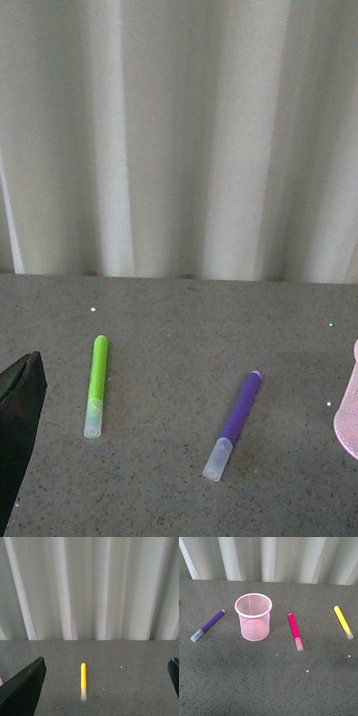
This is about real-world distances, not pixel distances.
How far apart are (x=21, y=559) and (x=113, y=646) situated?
1.494 ft

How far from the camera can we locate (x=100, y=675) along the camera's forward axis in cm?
46.5

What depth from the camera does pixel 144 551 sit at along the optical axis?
488 mm

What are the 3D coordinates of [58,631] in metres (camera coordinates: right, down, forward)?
(-0.145, 0.026, 0.713)

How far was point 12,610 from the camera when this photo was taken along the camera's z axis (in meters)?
0.66

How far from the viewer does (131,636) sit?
0.67 m

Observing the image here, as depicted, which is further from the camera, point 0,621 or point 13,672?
point 0,621

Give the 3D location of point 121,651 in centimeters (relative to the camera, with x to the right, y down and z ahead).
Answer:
(12.3, 9.6, 57.8)

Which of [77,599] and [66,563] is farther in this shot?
[77,599]

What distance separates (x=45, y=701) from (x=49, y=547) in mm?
497

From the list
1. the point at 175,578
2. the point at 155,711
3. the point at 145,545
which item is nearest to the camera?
the point at 155,711

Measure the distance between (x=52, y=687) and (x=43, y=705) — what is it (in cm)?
5.6

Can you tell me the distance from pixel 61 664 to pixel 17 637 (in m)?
0.33

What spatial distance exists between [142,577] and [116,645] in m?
0.28

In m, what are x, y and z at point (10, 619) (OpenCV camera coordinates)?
(-0.345, -0.031, 0.663)

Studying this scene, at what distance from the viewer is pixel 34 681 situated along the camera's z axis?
0.08 metres

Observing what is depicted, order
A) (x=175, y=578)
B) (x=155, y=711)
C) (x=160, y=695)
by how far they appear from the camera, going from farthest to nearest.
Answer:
(x=175, y=578) > (x=160, y=695) > (x=155, y=711)

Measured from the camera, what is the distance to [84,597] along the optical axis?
2.021ft

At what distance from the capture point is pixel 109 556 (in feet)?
1.58

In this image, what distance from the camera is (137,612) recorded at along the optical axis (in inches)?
23.76

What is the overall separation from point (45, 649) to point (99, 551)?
1.352ft

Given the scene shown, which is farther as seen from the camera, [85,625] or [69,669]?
[85,625]

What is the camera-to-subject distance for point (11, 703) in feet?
0.22
